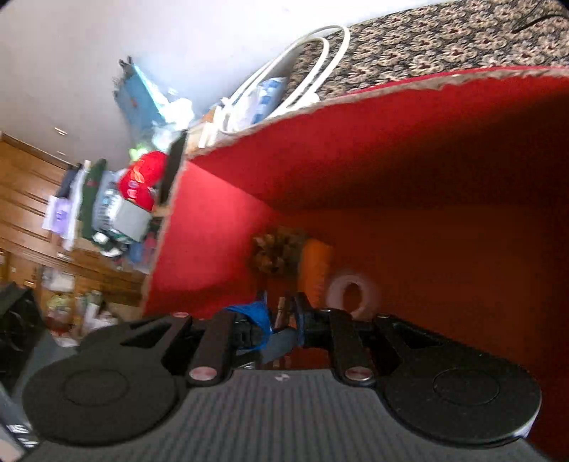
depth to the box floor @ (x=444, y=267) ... 6.6 inches
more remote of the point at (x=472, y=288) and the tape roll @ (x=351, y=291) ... The tape roll @ (x=351, y=291)
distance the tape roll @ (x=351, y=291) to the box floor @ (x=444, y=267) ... 3.0 inches
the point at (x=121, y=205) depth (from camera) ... 18.5 inches
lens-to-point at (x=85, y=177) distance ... 22.9 inches
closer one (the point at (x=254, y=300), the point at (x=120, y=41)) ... The point at (x=254, y=300)
